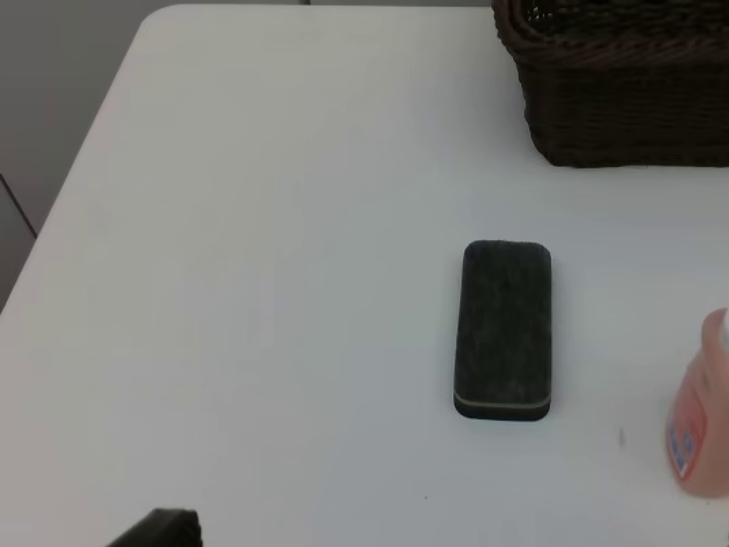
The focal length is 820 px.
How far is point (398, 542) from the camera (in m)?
0.33
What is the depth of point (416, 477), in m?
0.35
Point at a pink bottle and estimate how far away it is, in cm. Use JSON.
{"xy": [721, 407], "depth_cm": 29.2}
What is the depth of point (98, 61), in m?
0.66
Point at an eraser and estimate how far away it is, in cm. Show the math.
Position in the image: (507, 329)
Edges: (458, 330), (551, 330)
Apparent size = 551 − 458 = 93 px
True size ≈ 4.3 cm
Depth = focal length × true size / apparent size = 820 × 4.3 / 93 = 37.9 cm
